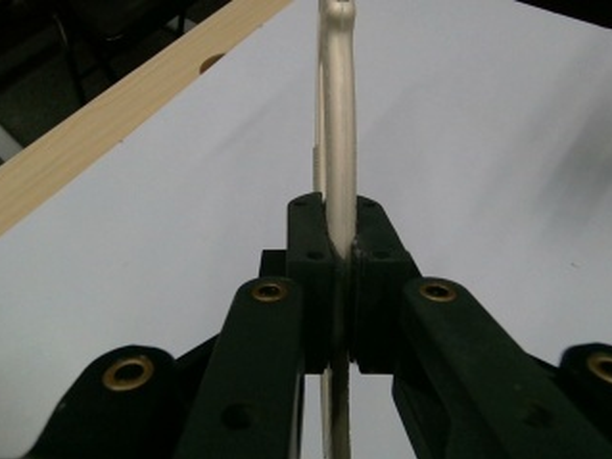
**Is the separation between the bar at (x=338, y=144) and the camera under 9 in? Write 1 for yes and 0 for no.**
1

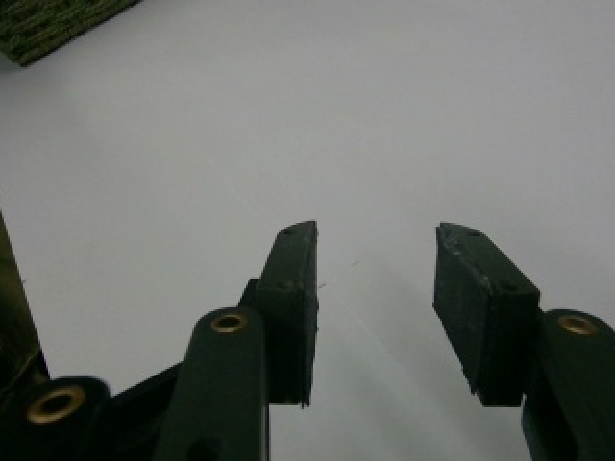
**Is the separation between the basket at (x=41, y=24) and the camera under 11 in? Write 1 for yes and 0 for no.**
0

